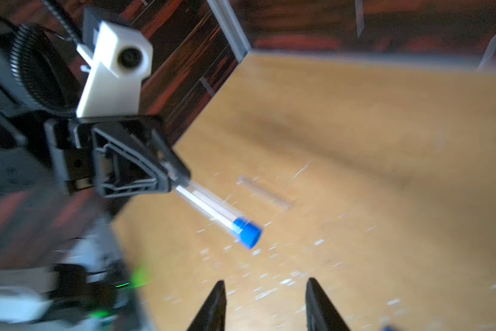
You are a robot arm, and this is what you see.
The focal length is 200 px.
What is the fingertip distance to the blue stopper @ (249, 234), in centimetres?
5.5
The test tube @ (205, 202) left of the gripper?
Yes
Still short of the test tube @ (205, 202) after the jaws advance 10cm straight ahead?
No
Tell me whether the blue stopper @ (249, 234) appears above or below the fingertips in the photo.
Above
